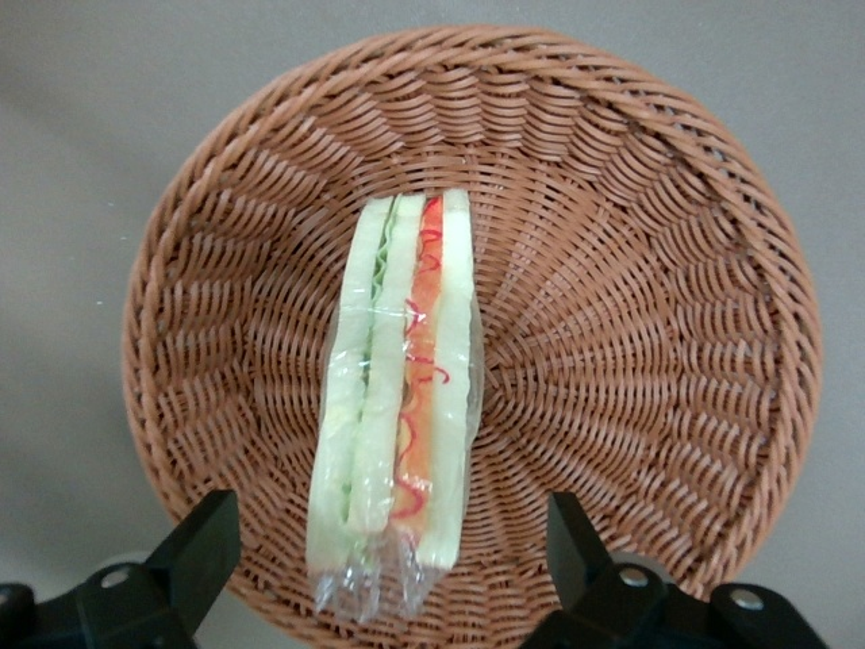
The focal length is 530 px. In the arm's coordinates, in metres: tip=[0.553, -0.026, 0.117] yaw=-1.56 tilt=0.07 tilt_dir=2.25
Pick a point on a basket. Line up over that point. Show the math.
Basket: at (646, 294)
Going straight down, the gripper lands at: (397, 499)
Error right in the image: about 0.107 m
Error up in the image: about 0.050 m
Image right, in the arm's axes = (cos(yaw), sin(yaw)) = (cos(-1.56), sin(-1.56)) = (0.011, -1.000)
Image up, in the arm's axes = (-sin(yaw), cos(yaw)) = (1.000, 0.011)
Move = error right * image right + error up * image up = 0.107 * (0.011, -1.000) + 0.050 * (1.000, 0.011) = (0.051, -0.106) m
New position = tip + move = (0.553, -0.026) + (0.051, -0.106) = (0.604, -0.132) m
Distance to move = sqrt(0.051^2 + (-0.106)^2) = 0.118 m
Lined up to begin with (within 0.02 m)? 0.118 >= 0.02, so no
